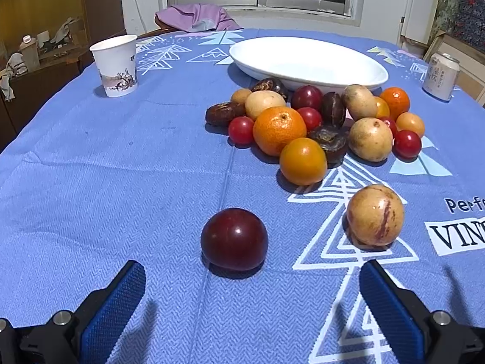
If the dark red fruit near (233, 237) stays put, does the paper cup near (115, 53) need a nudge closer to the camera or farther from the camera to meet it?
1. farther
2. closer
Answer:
2.
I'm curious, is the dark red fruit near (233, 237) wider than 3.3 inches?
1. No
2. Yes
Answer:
1.
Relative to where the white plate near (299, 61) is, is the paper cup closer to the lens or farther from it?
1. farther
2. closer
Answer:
2.
